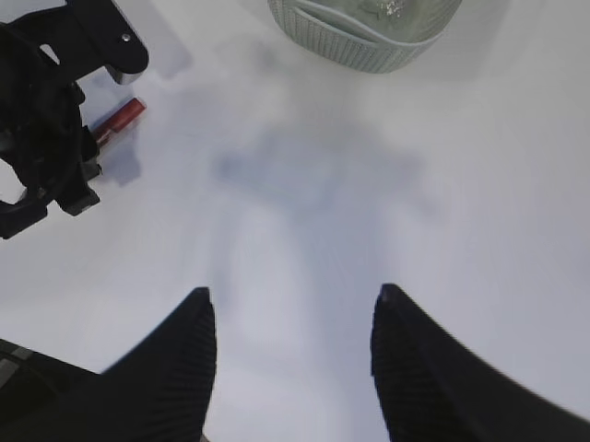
Query: Camera-to-point (x=135, y=120) range? (Unit: cm) Return JSON.
Result: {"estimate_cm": 39.5}
Query: Camera-to-point (x=100, y=338) range? (Unit: cm) Return JSON.
Result: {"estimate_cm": 37.2}
Query: Camera-to-point (x=145, y=150) range? (Unit: cm) Return JSON.
Result: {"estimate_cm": 39.2}
Query: Camera-to-point (x=442, y=112) range? (Unit: cm) Return JSON.
Result: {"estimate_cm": 40.8}
Query: Camera-to-point (x=111, y=28) range? (Unit: cm) Return JSON.
Result: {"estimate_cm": 25.7}
